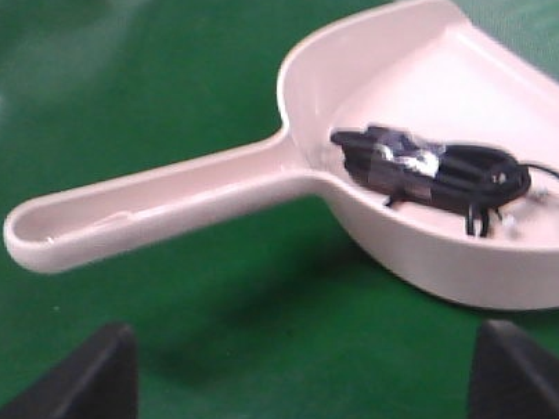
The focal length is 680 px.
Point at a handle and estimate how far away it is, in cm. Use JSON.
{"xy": [57, 233], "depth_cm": 26.9}
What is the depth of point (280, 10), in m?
0.509
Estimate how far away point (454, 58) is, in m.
0.422
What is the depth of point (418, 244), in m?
0.270
